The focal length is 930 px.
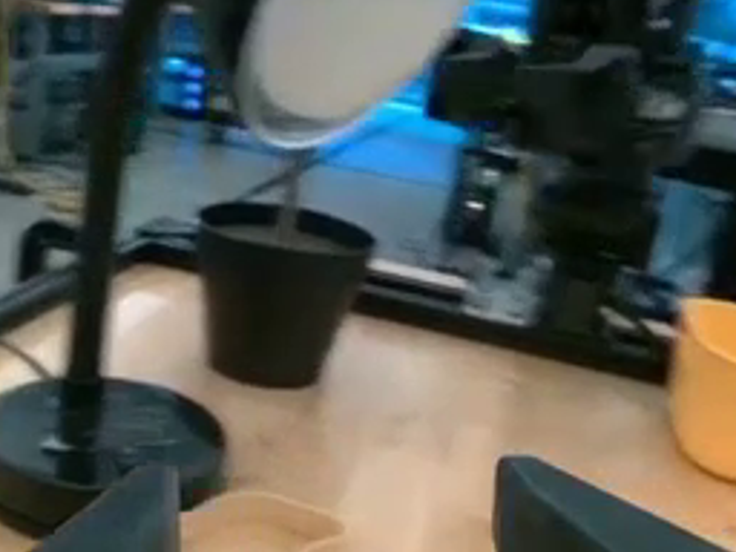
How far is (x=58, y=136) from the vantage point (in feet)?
16.123

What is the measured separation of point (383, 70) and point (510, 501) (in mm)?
264

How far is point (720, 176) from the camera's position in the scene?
1290mm

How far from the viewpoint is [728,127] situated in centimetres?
131.1

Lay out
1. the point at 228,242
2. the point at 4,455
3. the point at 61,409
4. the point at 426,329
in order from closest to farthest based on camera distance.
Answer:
the point at 4,455 < the point at 61,409 < the point at 228,242 < the point at 426,329

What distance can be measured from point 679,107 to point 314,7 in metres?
0.320

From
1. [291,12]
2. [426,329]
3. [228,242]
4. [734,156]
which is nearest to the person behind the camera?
[291,12]

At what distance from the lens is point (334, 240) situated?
651 millimetres

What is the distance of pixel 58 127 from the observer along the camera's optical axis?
489.8cm

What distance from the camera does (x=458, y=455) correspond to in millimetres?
561

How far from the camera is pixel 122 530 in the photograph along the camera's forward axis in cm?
8.1

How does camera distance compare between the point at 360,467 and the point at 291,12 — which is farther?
the point at 360,467

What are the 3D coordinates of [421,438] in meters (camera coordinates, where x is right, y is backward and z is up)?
(0.031, -0.573, -0.099)

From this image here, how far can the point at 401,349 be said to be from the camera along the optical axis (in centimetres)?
72.1

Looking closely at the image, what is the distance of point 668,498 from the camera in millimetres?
561

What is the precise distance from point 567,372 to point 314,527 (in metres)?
0.355

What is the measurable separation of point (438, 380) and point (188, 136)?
17.249ft

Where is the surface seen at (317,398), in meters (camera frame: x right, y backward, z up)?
(-0.034, -0.600, -0.079)

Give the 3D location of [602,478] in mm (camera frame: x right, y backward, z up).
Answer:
(137, -570, -121)

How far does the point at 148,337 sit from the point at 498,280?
35.4 centimetres

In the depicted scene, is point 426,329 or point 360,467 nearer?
point 360,467

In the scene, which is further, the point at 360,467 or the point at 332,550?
the point at 360,467

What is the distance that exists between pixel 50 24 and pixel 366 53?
474.5 cm
